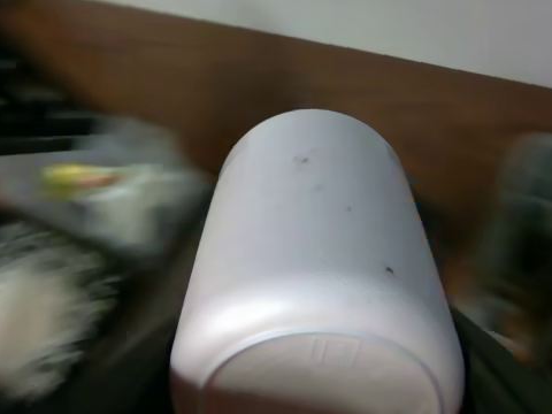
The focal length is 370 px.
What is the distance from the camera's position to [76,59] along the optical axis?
2.405ft

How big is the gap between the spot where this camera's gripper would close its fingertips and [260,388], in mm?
26

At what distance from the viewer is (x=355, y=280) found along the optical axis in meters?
0.070

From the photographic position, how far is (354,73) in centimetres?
54.7

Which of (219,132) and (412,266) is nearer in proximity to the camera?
(412,266)

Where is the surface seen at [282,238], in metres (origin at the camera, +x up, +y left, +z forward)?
(-0.007, -0.002, 0.081)

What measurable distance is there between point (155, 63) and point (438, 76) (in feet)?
1.548

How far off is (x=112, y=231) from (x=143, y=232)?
0.132ft

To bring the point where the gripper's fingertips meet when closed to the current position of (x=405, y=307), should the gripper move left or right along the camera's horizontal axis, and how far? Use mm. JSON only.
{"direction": "right", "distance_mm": 17}

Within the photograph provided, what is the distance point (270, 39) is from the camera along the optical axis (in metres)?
0.629

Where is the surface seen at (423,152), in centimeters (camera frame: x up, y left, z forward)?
(6.9, -18.6, 45.4)

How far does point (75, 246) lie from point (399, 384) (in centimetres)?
52.0

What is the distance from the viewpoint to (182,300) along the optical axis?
1.425 feet

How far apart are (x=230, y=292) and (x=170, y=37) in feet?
2.385

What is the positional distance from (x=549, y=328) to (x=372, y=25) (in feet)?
1.435

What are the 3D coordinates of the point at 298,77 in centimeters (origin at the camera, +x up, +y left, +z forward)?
(19.8, -3.5, 56.9)

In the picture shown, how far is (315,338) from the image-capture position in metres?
0.067

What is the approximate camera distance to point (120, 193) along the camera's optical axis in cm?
47.2

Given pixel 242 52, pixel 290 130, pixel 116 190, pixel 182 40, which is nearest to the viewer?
pixel 290 130

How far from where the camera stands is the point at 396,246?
81 mm

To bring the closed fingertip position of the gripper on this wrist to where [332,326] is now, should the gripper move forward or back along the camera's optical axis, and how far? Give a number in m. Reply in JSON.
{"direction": "back", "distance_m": 0.029}

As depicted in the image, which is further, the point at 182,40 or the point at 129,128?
the point at 182,40

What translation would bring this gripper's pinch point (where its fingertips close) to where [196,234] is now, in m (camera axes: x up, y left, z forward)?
(0.001, 0.105, 0.376)

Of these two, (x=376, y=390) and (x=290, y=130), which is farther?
(x=290, y=130)

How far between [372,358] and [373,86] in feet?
1.688

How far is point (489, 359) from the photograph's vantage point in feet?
0.253

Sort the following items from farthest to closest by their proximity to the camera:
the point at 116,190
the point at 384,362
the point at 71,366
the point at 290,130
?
the point at 116,190 > the point at 71,366 > the point at 290,130 > the point at 384,362
